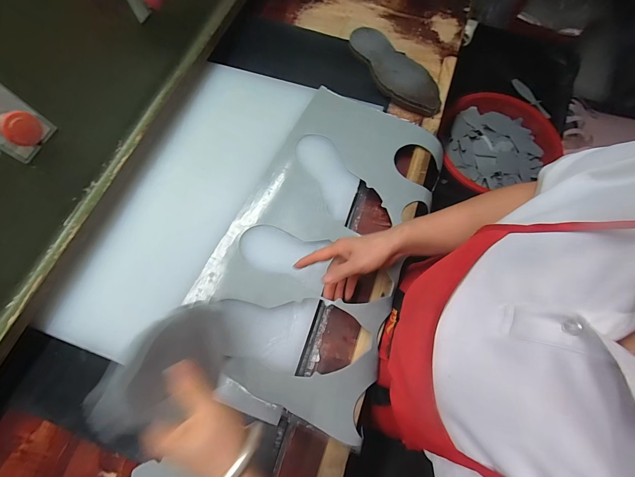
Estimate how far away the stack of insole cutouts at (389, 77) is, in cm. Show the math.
Edge pixels: (352, 31), (438, 112)
True span ≈ 25.0 cm
Apparent span = √((438 − 352)² + (112 − 31)²) = 118 px
Focal length ≈ 290 px
Distance = focal length × true span ÷ apparent span = 290 × 25.0 ÷ 118 = 61.4 cm
